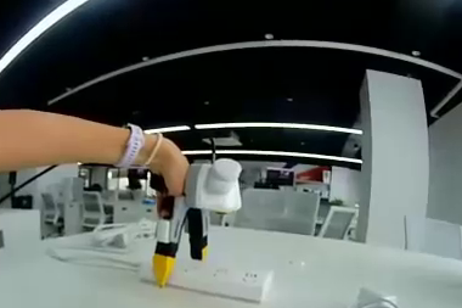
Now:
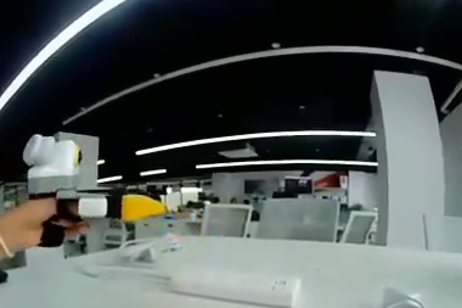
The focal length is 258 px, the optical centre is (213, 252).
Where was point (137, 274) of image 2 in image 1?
[107, 260]
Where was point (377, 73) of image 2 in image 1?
[369, 72]
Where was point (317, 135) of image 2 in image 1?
[303, 129]
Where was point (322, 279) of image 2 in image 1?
[297, 274]
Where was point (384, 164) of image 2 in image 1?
[369, 163]
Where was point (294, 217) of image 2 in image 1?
[274, 208]
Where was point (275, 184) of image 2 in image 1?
[256, 174]
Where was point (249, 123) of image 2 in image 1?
[235, 112]
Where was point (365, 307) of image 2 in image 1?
[338, 306]
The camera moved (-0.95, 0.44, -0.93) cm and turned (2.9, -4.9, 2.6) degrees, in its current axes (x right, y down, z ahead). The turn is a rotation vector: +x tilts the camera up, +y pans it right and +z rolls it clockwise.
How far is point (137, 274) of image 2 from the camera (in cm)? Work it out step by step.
Match in image 1: (107, 260)
Lens distortion: too large to triangulate
Depth by eye ≈ 53.2 cm
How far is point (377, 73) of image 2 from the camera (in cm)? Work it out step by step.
Match in image 1: (369, 72)
Lens distortion: too large to triangulate
Depth by eye ≈ 180.5 cm
